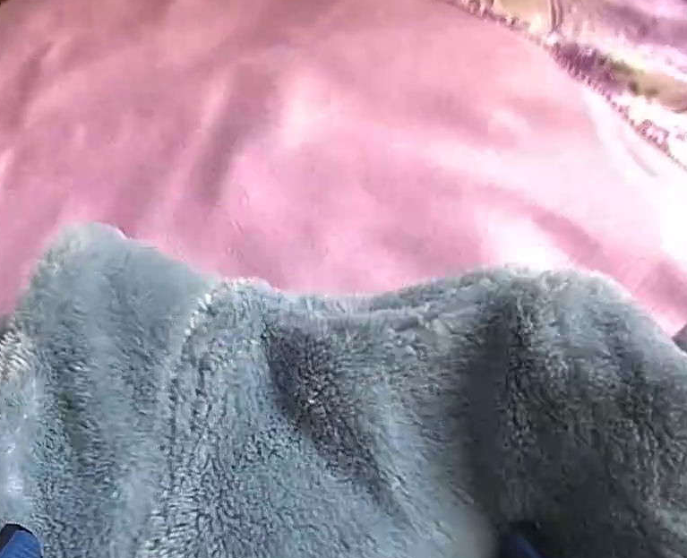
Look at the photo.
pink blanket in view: Yes
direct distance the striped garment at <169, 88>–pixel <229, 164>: Not visible
